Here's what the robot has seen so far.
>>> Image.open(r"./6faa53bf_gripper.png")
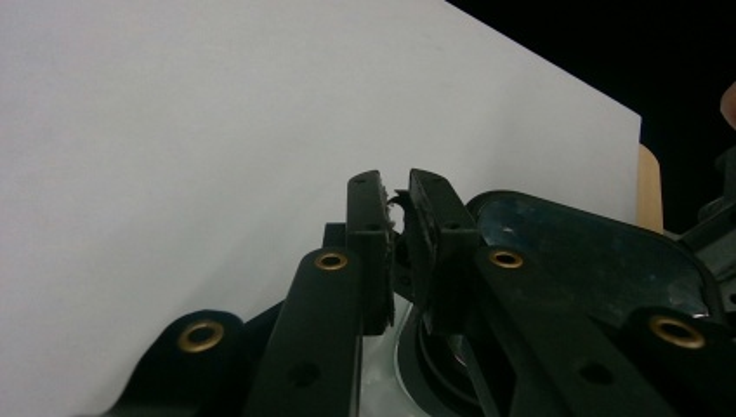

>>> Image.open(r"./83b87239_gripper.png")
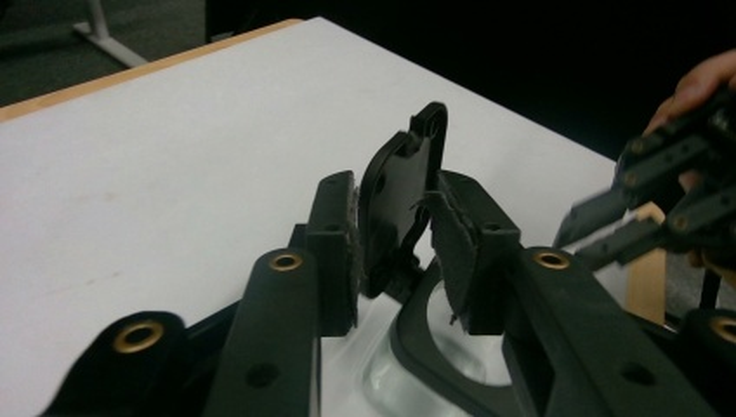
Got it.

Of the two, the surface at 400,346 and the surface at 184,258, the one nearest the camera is the surface at 400,346.
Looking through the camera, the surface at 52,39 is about 1482 millimeters away.
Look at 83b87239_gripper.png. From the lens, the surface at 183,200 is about 293 millimeters away.
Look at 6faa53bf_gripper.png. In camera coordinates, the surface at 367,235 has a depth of 82 millimeters.
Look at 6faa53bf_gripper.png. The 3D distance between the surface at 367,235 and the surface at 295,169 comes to 158 millimeters.
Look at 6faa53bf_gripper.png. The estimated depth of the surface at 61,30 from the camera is 233 millimeters.
